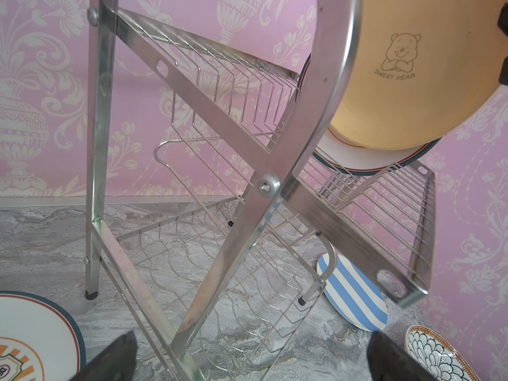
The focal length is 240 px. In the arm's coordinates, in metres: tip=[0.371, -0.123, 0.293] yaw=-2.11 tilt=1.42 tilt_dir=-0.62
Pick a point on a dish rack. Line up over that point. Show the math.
Dish rack: pixel (220, 314)
Spot straight below the gripper: below the picture
Offset right in the picture ≈ 0.072 m
Offset up in the picture ≈ 0.180 m
Picture right, in the arm's axes = (cos(yaw), sin(yaw)) = (cos(-2.11), sin(-2.11)) = (-0.513, -0.858)
Picture up, in the arm's axes = (-sin(yaw), cos(yaw)) = (0.858, -0.513)
Move = offset right · picture right + offset up · picture up = 0.072 · (-0.513, -0.858) + 0.180 · (0.858, -0.513) = (0.118, -0.154) m
Goal = tip + move = (0.371, -0.123) + (0.118, -0.154) = (0.489, -0.277) m
Length of the move = √(0.118² + (-0.154)²) = 0.194 m
Lined up before moving (within 0.02 m)? 0.194 ≥ 0.02, so no
